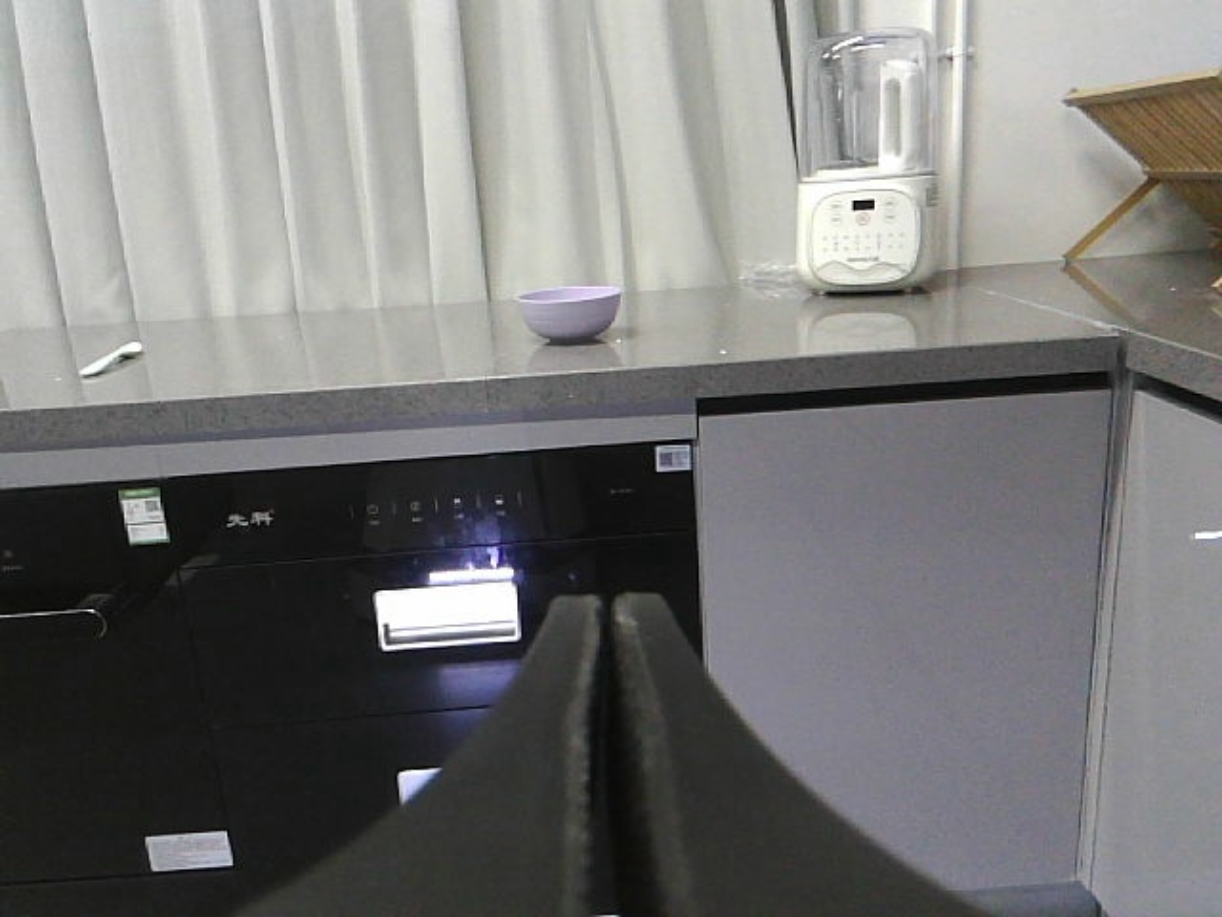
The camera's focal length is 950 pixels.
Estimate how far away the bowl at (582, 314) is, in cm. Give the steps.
Actual span ≈ 11.1 cm
Edges: (524, 314), (615, 314)
Span in the image = 615 - 524 = 91 px
Depth = focal length × actual span / span in the image = 950 × 11.1 / 91 = 115.9 cm
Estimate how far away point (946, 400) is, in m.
1.041
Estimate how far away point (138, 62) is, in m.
1.529
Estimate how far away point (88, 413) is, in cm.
101.4
